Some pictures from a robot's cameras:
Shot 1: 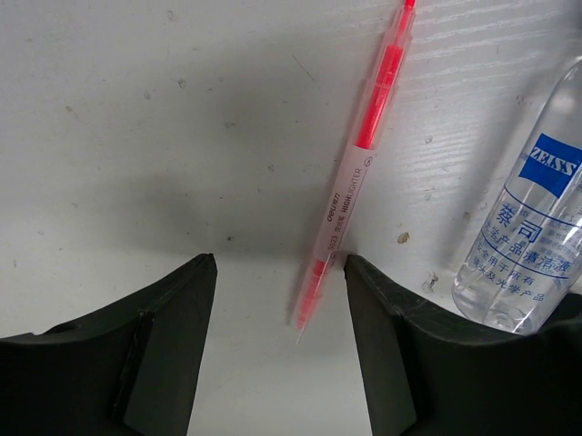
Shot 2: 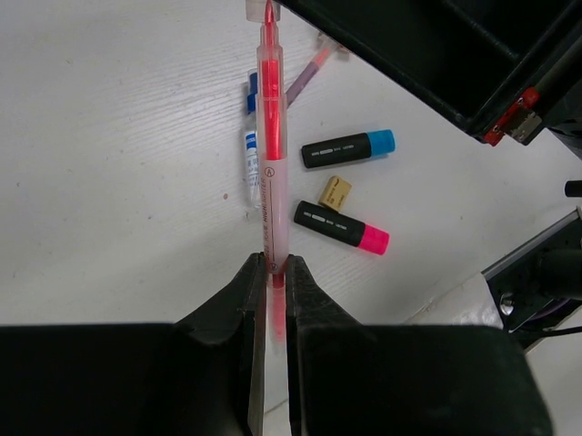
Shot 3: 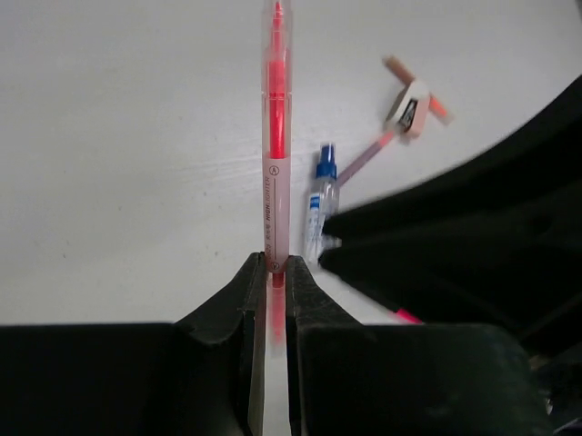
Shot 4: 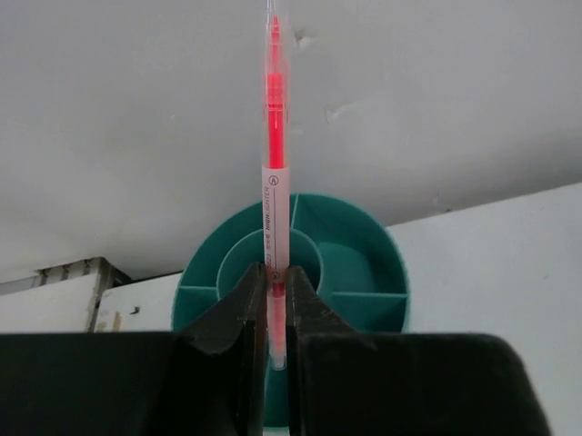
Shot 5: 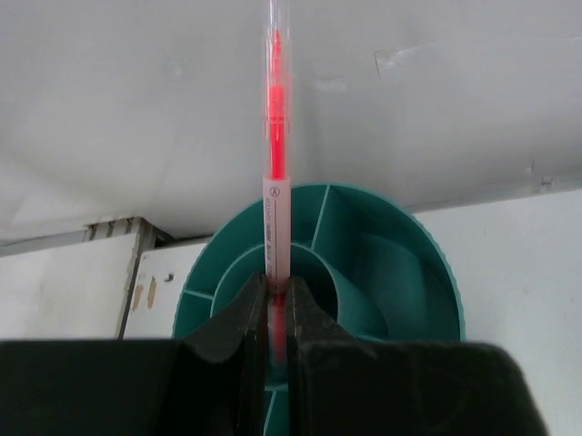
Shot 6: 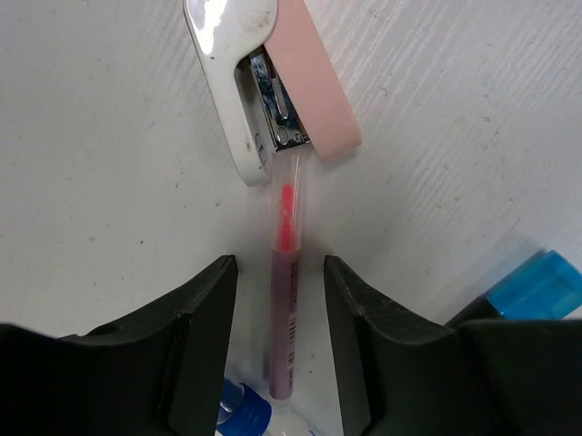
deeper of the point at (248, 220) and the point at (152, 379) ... the point at (248, 220)
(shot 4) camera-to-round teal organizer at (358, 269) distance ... 0.279 m
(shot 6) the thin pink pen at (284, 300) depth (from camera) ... 0.145 m
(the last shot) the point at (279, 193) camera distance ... 0.136 m
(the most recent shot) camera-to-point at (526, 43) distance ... 0.118 m
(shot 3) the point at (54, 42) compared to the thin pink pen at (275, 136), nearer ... the thin pink pen at (275, 136)
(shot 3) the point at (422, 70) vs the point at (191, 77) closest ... the point at (191, 77)
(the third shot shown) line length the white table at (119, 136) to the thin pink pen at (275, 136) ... 0.294 m
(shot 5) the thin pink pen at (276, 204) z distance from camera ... 0.120 m
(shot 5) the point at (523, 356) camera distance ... 0.201 m
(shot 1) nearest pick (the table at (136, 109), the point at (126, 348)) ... the point at (126, 348)
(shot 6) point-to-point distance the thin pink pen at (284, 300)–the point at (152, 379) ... 0.087 m
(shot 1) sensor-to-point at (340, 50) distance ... 0.106 m
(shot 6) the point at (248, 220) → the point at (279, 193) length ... 0.016 m
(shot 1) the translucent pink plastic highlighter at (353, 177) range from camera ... 0.128 m
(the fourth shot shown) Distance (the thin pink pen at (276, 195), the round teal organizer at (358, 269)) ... 0.170 m
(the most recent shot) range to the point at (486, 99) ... 0.124 m
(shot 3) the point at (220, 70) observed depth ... 0.390 m
